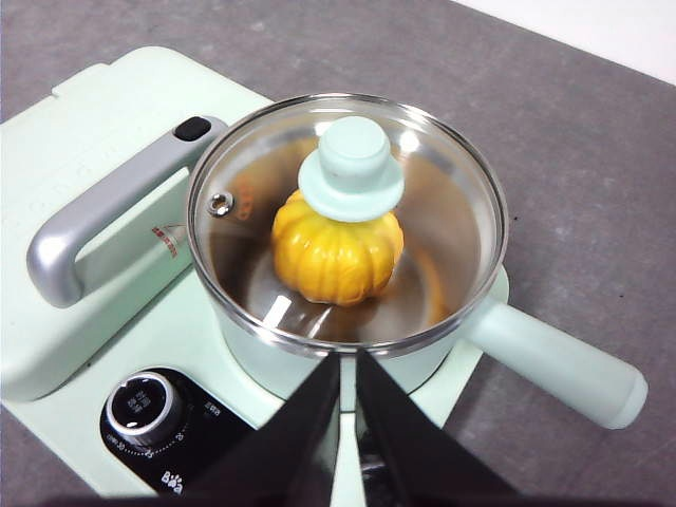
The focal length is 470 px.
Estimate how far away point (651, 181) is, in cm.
45.9
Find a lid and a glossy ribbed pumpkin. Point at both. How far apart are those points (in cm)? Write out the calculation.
Lid: at (449, 211), depth: about 26.6 cm
Glossy ribbed pumpkin: at (339, 263), depth: about 26.9 cm
Difference in the image plane: about 6.8 cm
Depth difference = 26.9 - 26.6 = 0.3 cm
Distance = sqrt(difference in the image plane^2 + depth difference^2) = sqrt(6.8^2 + 0.3^2) = 6.8 cm
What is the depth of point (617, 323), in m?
0.370
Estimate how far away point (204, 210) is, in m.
0.233
